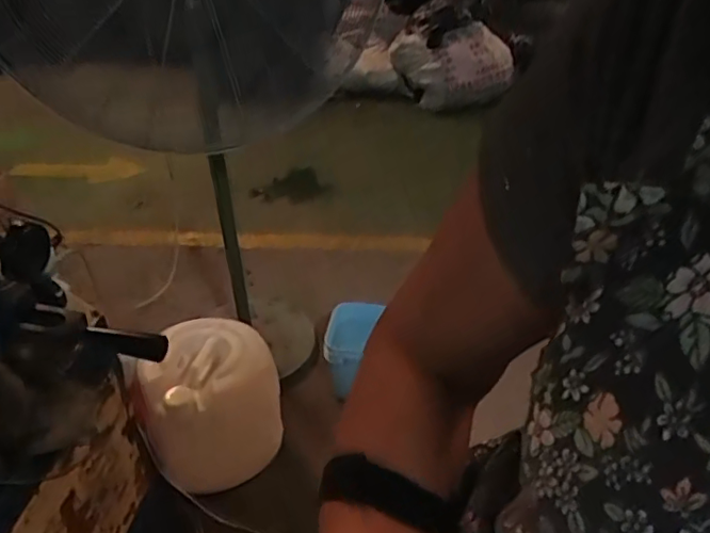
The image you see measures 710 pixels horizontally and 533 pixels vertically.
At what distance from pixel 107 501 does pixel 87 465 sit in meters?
0.115

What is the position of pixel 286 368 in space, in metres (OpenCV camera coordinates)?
(-0.213, 0.315, 1.896)

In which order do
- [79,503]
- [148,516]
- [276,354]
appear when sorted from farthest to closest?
[276,354]
[148,516]
[79,503]

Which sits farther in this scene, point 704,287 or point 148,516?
point 148,516

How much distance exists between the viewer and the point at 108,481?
3.344ft

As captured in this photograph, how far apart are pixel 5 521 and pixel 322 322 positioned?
1347 mm

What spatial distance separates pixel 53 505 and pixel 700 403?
3.026ft

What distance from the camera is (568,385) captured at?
0.761ft

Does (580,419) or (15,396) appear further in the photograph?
(15,396)

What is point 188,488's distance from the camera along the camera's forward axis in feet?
4.450

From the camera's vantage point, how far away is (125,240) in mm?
2399

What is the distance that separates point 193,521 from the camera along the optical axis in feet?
4.342

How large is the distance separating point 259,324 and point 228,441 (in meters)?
0.654

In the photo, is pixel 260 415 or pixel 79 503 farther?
pixel 260 415

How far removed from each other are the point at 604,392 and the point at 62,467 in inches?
34.80

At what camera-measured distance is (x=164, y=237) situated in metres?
2.431

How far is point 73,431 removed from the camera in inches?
35.70

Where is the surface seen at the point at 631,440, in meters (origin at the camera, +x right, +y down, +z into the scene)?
(0.092, 0.058, 0.203)

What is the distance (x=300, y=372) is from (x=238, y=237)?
0.863 metres

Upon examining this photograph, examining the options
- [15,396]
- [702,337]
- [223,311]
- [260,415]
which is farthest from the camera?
[223,311]

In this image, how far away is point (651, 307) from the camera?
0.659ft

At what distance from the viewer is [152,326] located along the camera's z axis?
207.7 cm

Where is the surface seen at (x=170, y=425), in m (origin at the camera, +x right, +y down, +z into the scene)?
(-0.387, 0.334, 1.283)
